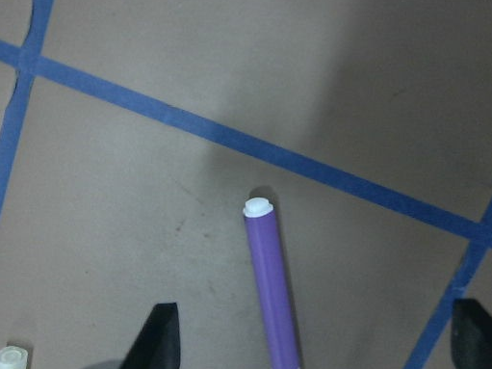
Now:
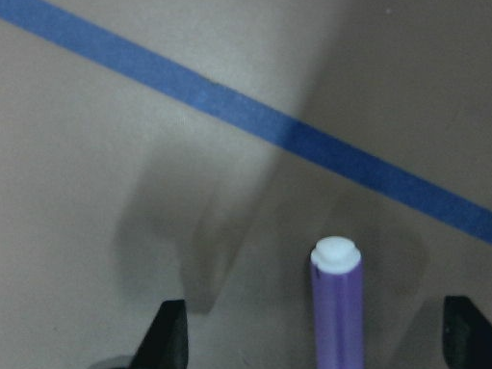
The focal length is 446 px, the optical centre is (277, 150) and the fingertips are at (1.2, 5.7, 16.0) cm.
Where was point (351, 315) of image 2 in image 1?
[271, 244]
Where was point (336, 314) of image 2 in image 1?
[262, 244]
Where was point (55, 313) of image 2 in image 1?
[86, 260]
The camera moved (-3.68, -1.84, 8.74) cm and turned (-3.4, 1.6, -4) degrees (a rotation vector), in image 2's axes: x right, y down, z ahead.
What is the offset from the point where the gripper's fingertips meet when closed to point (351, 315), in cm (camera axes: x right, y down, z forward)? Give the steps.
Same point in image 1: (271, 244)
Lens distortion: small
Without the rotation = (271, 244) rotated by (3.4, -1.6, 4) degrees = (253, 216)
Shift in y = 216 - 315 = -99 px
Pixels from centre = 216 - 150 = 66 px
Depth = (focal length * move down - pixels from centre * move ahead) / shift = (446 * (-1.84) - 66 * 8.74) / (-99) = (-820.64 - 576.84) / (-99) = -1397.48 / (-99) = 14.1 cm
Right of the camera = (x - centre x) * depth / focal length = (351 - 277) * 14.1 / 446 = 2.3 cm
Down from the camera = (y - centre y) * depth / focal length = (315 - 150) * 14.1 / 446 = 5.2 cm
Offset = (right, down, depth) - fingertips = (2.3, 5.2, 14.1) - (1.2, 5.7, 16.0) = (1.1, -0.5, -1.9) cm
Would the fingertips close on that exact spot? yes
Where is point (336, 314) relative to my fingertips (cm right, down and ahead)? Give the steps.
Same point in image 1: (262, 244)
Lens distortion: small
Without the rotation = (262, 244) rotated by (3.4, -1.6, 4) degrees = (244, 215)
Shift in y = 215 - 314 = -99 px
Pixels from centre = 215 - 150 = 65 px
Depth = (focal length * move down - pixels from centre * move ahead) / shift = (446 * (-1.84) - 65 * 8.74) / (-99) = (-820.64 - 568.1) / (-99) = -1388.74 / (-99) = 14.0 cm
Right of the camera = (x - centre x) * depth / focal length = (336 - 277) * 14.0 / 446 = 1.9 cm
Down from the camera = (y - centre y) * depth / focal length = (314 - 150) * 14.0 / 446 = 5.1 cm
Offset = (right, down, depth) - fingertips = (1.9, 5.1, 14.0) - (1.2, 5.7, 16.0) = (0.7, -0.6, -2.0) cm
Would the fingertips close on that exact spot? yes
